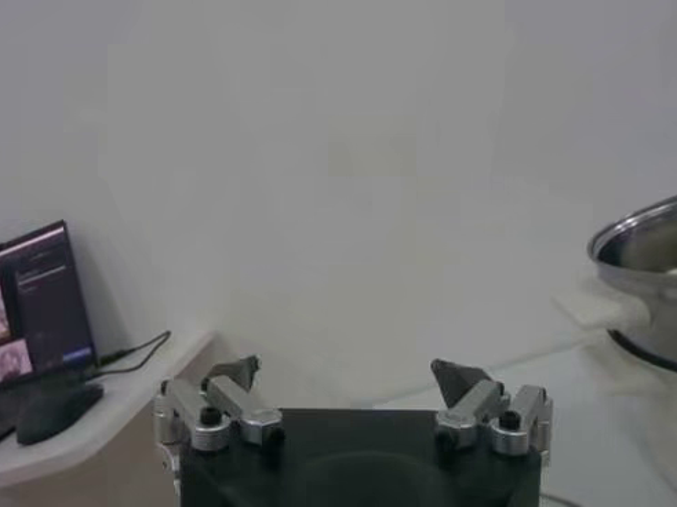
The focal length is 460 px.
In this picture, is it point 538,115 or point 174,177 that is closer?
point 538,115

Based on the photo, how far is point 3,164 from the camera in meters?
0.74

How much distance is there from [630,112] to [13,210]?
976 millimetres

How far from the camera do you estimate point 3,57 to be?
2.333 ft

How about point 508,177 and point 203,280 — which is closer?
point 508,177

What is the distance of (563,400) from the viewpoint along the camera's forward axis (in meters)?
0.57

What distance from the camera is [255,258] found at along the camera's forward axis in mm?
725

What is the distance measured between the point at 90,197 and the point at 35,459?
43.6cm

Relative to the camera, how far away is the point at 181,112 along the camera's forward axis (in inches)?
27.44

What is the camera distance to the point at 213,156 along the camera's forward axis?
70.4cm

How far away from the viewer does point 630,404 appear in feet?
1.71

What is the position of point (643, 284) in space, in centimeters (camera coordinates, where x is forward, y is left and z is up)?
(32.9, -22.1, -2.2)

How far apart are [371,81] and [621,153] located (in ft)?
1.20

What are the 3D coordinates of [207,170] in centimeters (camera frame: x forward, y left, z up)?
(70.9, 20.6, 13.1)

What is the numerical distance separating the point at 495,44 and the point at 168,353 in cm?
64.5

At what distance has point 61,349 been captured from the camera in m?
0.73

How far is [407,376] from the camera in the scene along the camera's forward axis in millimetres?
731

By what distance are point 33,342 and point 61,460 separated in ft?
1.27

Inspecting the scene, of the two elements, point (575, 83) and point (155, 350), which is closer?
point (575, 83)

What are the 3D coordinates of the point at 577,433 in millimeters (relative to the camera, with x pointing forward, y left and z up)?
(511, -269, -202)

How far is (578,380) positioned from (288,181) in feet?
1.61
